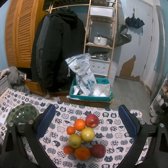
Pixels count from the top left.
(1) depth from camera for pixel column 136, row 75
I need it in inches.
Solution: 61.4in
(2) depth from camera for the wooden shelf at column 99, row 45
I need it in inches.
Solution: 28.5in
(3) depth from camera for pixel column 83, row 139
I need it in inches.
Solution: 11.4in
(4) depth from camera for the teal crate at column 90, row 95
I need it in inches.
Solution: 25.3in
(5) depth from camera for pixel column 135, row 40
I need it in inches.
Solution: 46.0in
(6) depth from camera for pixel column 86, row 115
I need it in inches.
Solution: 17.3in
